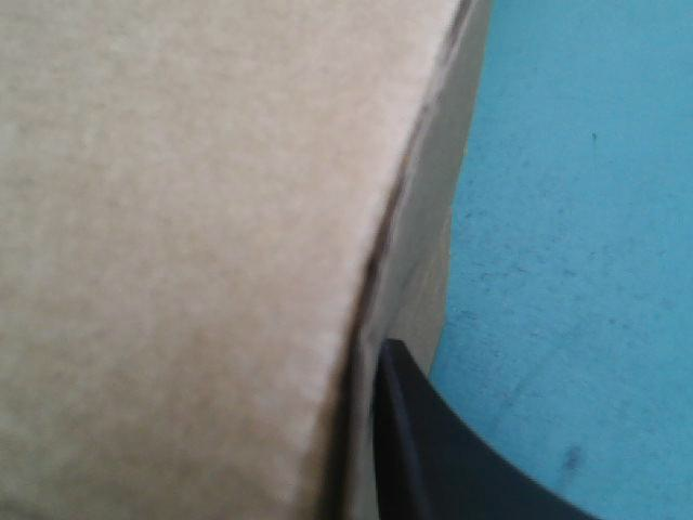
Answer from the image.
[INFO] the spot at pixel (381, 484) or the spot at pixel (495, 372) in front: spot at pixel (381, 484)
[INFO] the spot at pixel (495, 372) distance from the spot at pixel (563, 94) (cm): 13.7
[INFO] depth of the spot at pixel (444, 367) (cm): 22.9
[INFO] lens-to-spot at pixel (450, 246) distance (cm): 24.5
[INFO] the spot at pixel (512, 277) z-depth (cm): 23.7
